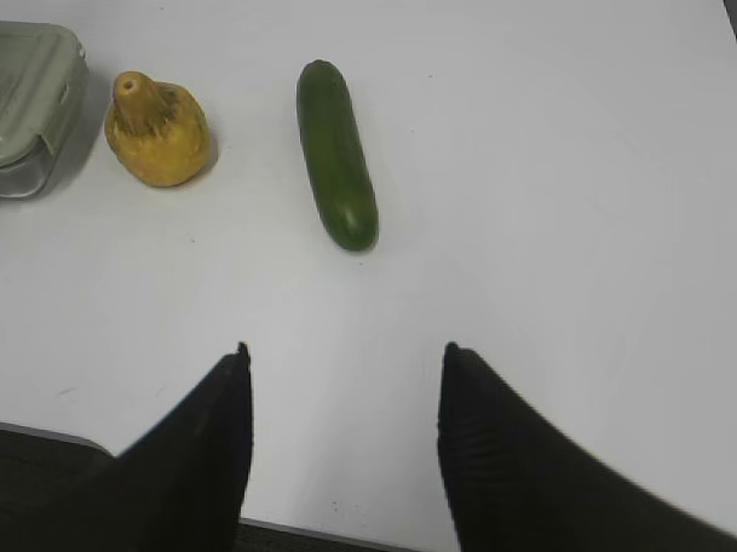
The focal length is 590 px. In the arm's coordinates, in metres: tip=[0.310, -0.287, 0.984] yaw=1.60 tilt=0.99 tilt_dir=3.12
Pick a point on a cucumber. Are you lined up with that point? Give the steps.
Cucumber: at (343, 190)
Going straight down, the gripper lands at: (313, 545)
Error right in the picture ≈ 0.015 m
Error up in the picture ≈ 0.206 m
Picture right, in the arm's axes = (cos(yaw), sin(yaw)) = (cos(1.60), sin(1.60)) = (-0.029, 1.000)
Picture up, in the arm's axes = (-sin(yaw), cos(yaw)) = (-1.000, -0.029)
Move = error right × picture right + error up × picture up = 0.015 × (-0.029, 1.000) + 0.206 × (-1.000, -0.029) = (-0.206, 0.009) m
New position = tip + move = (0.310, -0.287) + (-0.206, 0.009) = (0.104, -0.278) m
Distance to move = √((-0.206)² + 0.009²) = 0.206 m
Lined up (within 0.02 m)? 0.206 ≥ 0.02, so no
